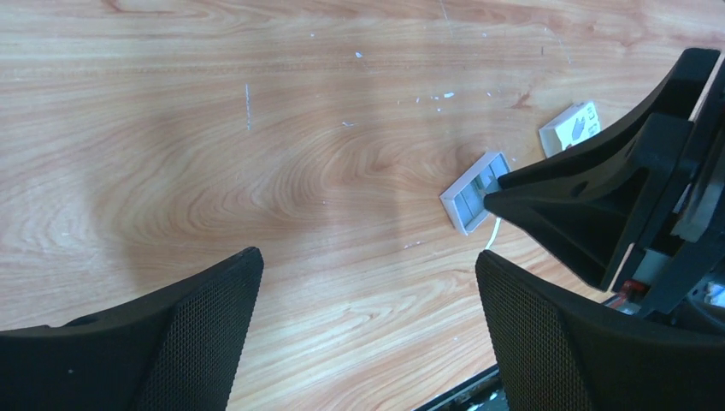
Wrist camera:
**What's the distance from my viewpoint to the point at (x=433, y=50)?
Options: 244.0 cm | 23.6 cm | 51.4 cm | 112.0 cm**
23.6 cm

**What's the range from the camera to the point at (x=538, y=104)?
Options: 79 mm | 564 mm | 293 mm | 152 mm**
293 mm

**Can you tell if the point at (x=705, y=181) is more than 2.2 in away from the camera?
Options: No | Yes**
Yes

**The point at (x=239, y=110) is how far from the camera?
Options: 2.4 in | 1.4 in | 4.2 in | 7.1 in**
7.1 in

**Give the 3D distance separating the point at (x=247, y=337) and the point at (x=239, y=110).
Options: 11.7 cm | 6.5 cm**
11.7 cm

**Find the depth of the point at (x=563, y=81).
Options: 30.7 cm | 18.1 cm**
30.7 cm

